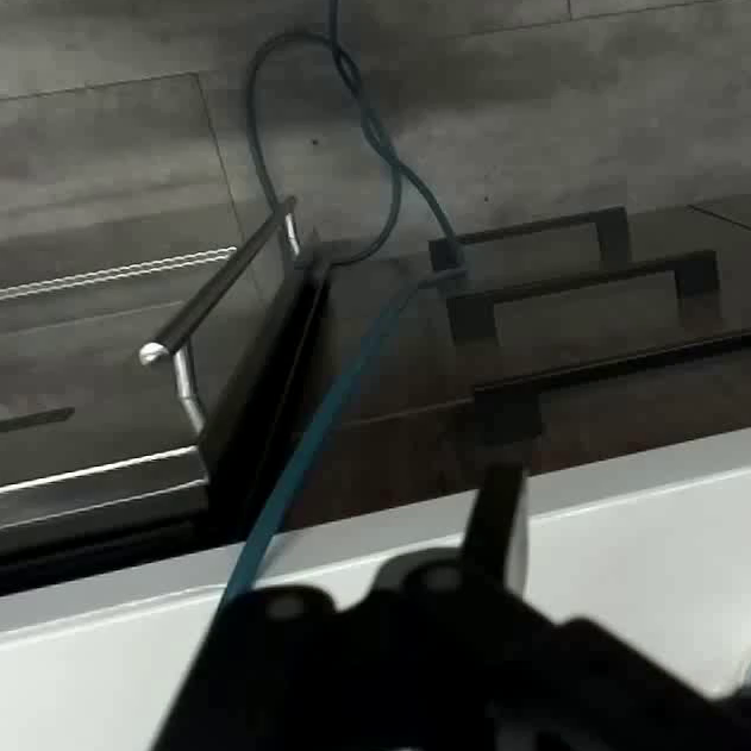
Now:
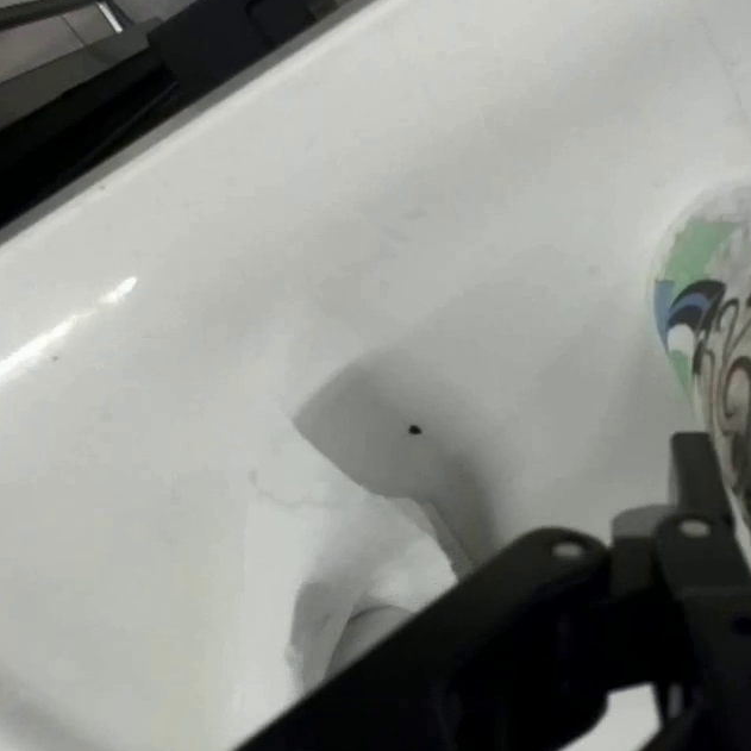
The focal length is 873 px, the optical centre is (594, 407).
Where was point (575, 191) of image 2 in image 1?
[728, 598]
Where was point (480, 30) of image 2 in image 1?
[718, 511]
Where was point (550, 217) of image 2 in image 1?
[710, 607]
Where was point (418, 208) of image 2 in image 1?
[646, 584]
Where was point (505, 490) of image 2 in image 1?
out of view
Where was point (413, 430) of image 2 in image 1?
hidden
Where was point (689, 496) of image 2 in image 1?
on the gripper
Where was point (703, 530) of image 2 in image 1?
on the gripper
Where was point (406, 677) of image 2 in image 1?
on the gripper
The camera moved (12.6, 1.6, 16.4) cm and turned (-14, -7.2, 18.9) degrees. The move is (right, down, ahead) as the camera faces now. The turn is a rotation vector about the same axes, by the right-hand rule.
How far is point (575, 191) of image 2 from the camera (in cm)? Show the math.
Match in image 1: (728, 598)
Lens distortion: small
Corrected for the turn = (728, 598) rotated by (14, 7.2, -18.9) degrees = (859, 315)
Parallax in x = 859 − 575 = 284 px
Pixels from centre = 859 − 594 = 265 px
Depth = (focal length × move right − pixels from centre × move ahead) ÷ parallax = (873 × 12.6 − 265 × 16.4) ÷ 284 = (10999.8 − 4346) ÷ 284 = 6653.8 ÷ 284 = 23.4 cm
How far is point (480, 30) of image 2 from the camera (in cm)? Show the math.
Match in image 1: (718, 511)
Lens distortion: small
Corrected for the turn = (718, 511) rotated by (14, 7.2, -18.9) degrees = (825, 234)
Parallax in x = 825 − 480 = 345 px
Pixels from centre = 825 − 594 = 231 px
Depth = (focal length × move right − pixels from centre × move ahead) ÷ parallax = (873 × 12.6 − 231 × 16.4) ÷ 345 = (10999.8 − 3788.4) ÷ 345 = 7211.4 ÷ 345 = 20.9 cm
